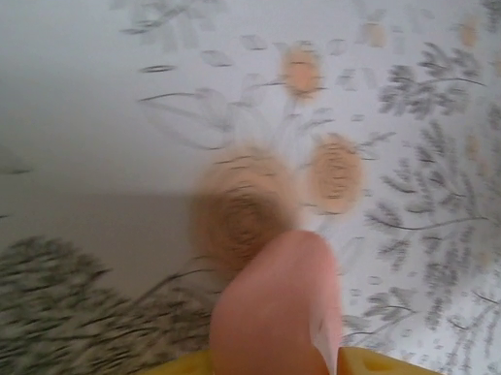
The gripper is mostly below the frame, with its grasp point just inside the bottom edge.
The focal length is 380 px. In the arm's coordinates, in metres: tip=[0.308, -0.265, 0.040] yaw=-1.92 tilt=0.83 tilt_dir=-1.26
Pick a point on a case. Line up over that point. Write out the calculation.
Case: at (273, 324)
Spot straight below the gripper: (282, 364)
Error right in the picture ~ -0.011 m
Error up in the picture ~ 0.014 m
Picture right, in the arm's axes = (cos(yaw), sin(yaw)) = (cos(-1.92), sin(-1.92)) = (-0.342, -0.940)
Picture up, in the arm's axes = (-sin(yaw), cos(yaw)) = (0.940, -0.342)
Move = error right * picture right + error up * picture up = -0.011 * (-0.342, -0.940) + 0.014 * (0.940, -0.342) = (0.017, 0.006) m
Goal = tip + move = (0.308, -0.265) + (0.017, 0.006) = (0.325, -0.259) m
Length of the move = sqrt(0.017**2 + 0.006**2) = 0.018 m
Already lined up (within 0.02 m)? 0.018 < 0.02, so yes
